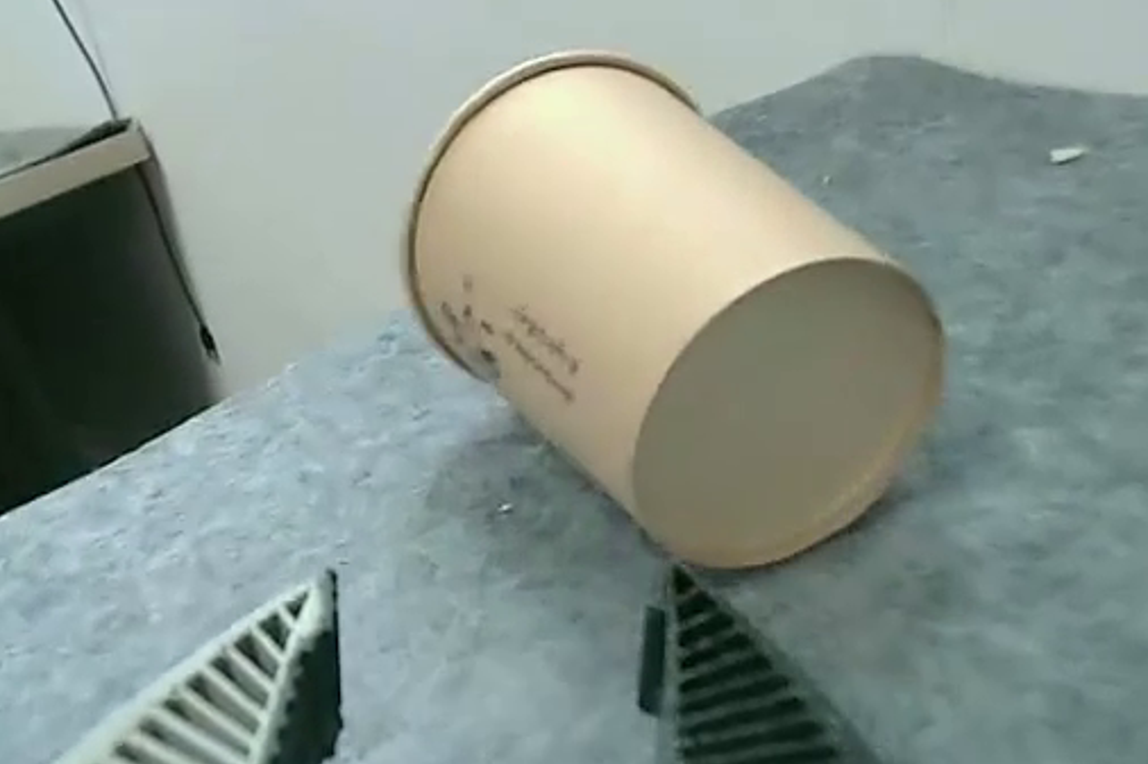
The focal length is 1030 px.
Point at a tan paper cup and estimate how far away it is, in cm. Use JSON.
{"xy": [688, 327], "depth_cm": 13.8}
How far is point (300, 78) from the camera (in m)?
0.554
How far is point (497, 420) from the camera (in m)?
0.223
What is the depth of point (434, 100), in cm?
48.4
